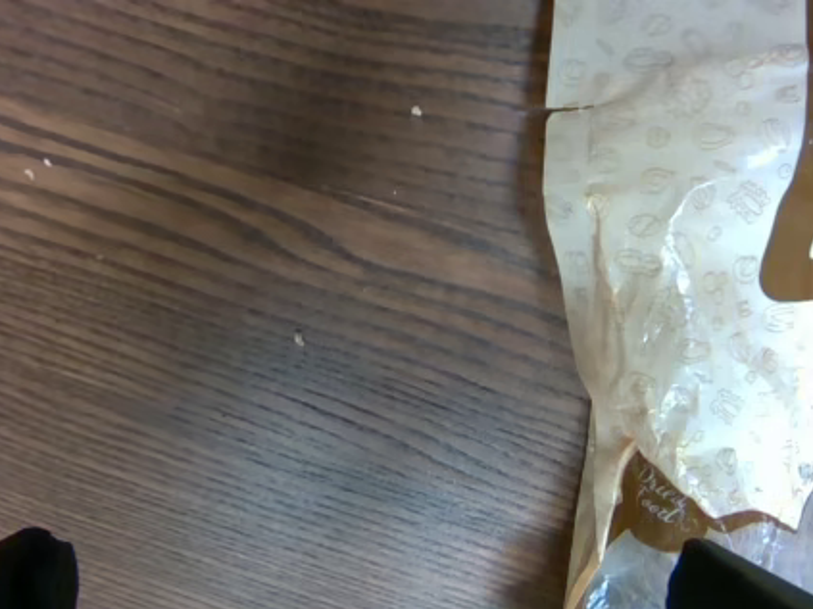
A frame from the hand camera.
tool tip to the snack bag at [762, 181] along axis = 4.3cm
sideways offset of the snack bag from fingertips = 7.2cm right
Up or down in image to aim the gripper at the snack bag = Up
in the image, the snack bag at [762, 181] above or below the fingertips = Above
